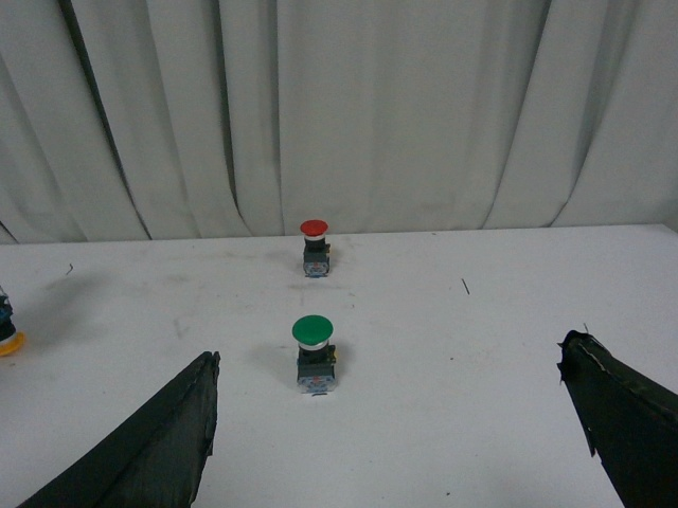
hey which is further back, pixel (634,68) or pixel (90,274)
Pixel (90,274).

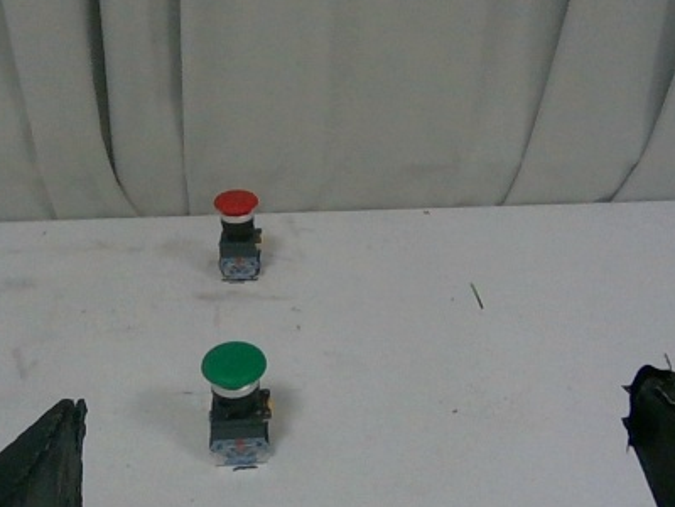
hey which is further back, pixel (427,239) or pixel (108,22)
Pixel (427,239).

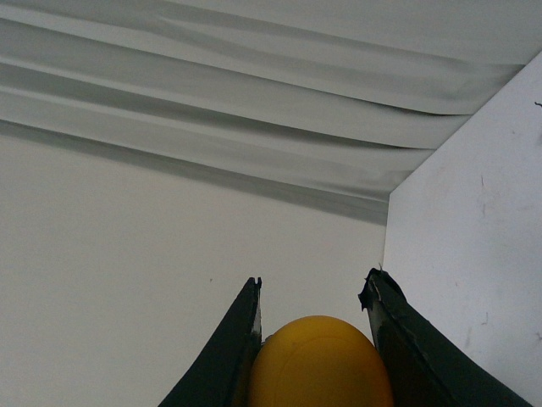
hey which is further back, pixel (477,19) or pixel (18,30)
Pixel (18,30).

